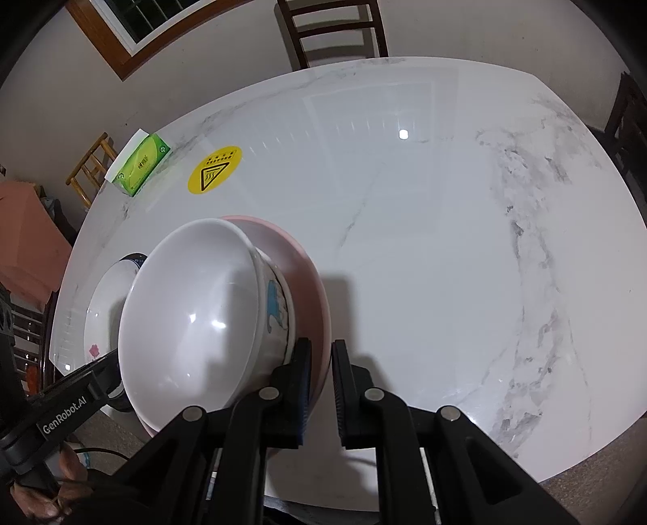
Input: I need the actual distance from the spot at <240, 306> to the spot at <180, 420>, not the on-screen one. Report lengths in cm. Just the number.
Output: 9.9
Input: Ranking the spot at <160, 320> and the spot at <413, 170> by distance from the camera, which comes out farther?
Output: spot at <413, 170>
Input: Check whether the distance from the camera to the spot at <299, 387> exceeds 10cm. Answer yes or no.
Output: no
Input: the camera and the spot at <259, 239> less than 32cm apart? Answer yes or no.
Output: yes
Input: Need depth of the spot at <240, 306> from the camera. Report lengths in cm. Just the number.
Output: 15.6
